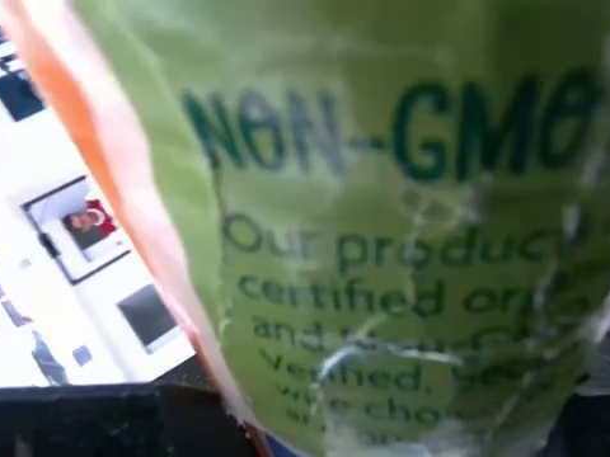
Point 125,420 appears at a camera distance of 3.7 cm.
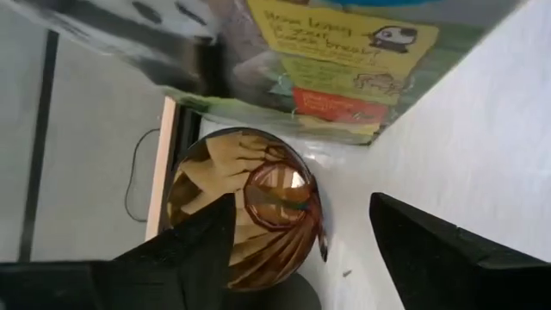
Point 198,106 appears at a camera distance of 23.7 cm.
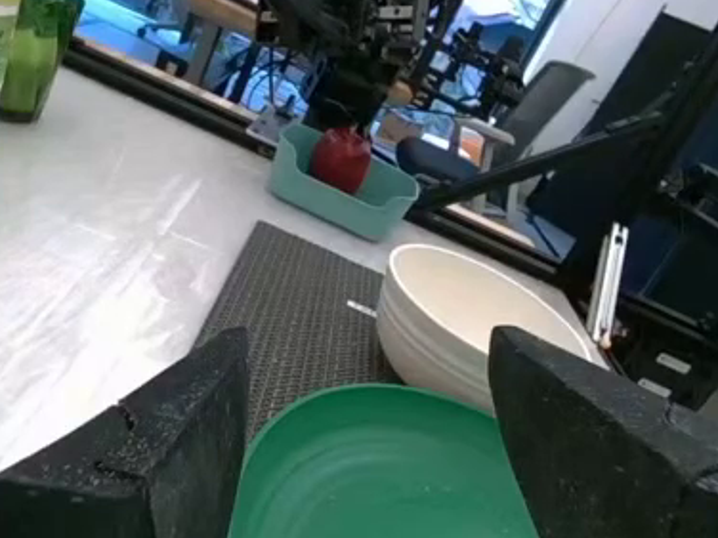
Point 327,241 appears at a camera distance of 58.2 cm.
